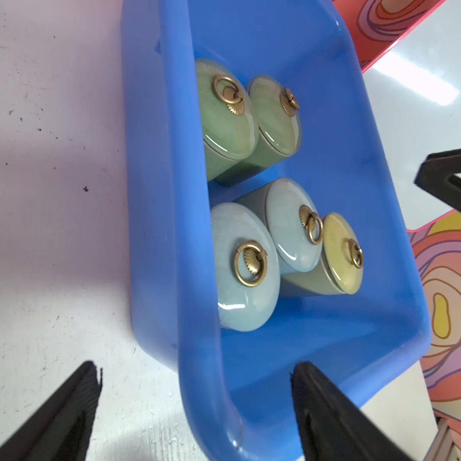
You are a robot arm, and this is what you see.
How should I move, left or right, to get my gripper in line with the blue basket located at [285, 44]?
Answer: right
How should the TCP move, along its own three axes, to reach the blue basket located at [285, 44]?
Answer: 0.124 m to the right, 0.138 m up, 0.363 m forward
